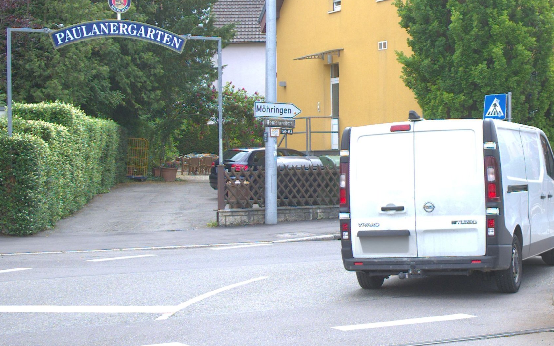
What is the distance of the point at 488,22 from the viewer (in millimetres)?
26764

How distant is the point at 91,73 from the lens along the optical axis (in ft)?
112

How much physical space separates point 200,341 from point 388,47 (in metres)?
23.1

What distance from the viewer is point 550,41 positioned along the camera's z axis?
27935 millimetres

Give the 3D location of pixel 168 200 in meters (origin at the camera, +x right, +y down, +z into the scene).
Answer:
(-2.96, 0.76, 30.81)

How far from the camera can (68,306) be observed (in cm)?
1212

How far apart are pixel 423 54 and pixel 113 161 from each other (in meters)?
10.0

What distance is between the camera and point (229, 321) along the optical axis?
35.9 feet

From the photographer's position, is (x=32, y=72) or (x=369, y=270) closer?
(x=369, y=270)

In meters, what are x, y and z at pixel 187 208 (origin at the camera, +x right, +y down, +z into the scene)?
(-2.29, 0.90, 28.97)

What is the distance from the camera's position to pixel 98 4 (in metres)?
34.1

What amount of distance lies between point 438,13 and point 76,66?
1229 cm

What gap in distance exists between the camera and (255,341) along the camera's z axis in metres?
9.69

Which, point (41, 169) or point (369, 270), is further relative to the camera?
point (41, 169)

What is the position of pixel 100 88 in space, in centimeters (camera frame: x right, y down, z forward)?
(-560, -265, 3574)

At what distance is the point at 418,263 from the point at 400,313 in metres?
0.84

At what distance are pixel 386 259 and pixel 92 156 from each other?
55.3 ft

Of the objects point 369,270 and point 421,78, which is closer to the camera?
point 369,270

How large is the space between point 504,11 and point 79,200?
35.7 feet

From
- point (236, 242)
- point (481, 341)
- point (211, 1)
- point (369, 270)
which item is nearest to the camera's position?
point (481, 341)

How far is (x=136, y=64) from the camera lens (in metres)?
37.6

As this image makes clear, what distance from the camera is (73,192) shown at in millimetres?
25767

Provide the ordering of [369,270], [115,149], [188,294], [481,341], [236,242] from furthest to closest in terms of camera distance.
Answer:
[115,149]
[236,242]
[188,294]
[369,270]
[481,341]
